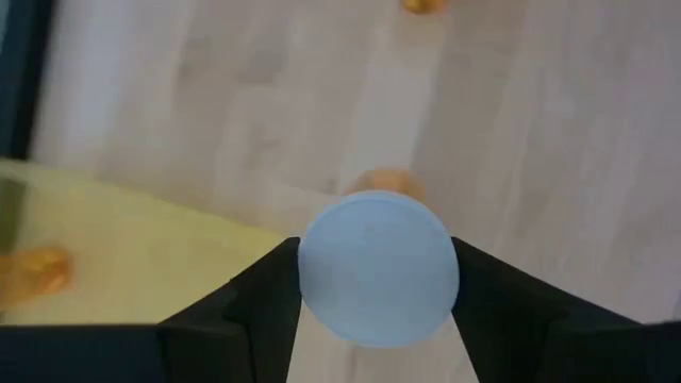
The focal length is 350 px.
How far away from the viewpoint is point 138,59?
0.258 meters

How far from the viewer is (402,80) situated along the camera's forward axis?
232 millimetres

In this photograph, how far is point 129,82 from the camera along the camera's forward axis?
26.0 centimetres

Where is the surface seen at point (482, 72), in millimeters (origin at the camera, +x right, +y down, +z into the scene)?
(91, -80, 225)

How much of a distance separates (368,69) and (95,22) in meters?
0.214

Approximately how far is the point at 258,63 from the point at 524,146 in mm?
191

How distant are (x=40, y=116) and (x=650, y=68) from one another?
436mm

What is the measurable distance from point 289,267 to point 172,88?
22.6 centimetres

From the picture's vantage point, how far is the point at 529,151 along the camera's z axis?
0.224 meters

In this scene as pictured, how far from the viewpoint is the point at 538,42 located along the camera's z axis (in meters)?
0.219

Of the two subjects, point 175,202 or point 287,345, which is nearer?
point 287,345

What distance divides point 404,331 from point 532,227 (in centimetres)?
17.2

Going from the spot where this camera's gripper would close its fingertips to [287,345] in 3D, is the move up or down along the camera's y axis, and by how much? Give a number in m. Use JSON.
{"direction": "down", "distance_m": 0.018}

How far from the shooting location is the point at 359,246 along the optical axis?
0.298 ft

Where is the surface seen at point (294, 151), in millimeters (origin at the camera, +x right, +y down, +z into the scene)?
(-35, -31, 245)

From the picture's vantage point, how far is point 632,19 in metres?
0.211

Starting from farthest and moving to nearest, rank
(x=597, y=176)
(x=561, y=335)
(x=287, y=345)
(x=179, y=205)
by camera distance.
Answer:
1. (x=179, y=205)
2. (x=597, y=176)
3. (x=287, y=345)
4. (x=561, y=335)

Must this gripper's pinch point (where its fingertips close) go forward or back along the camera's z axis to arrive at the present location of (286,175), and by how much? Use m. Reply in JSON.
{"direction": "forward", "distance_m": 0.138}

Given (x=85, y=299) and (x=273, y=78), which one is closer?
(x=273, y=78)

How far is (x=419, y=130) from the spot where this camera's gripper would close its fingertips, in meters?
0.144

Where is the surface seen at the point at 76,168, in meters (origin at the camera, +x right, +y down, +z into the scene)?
(-0.212, -0.021, 0.270)

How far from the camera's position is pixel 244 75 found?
24.7 centimetres

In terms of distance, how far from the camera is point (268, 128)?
24.7 centimetres

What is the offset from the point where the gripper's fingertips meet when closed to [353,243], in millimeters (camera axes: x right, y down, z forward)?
(-7, -6, -19)

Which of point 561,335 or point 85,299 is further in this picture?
point 85,299

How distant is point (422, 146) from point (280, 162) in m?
0.100

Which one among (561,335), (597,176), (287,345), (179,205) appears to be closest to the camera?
(561,335)
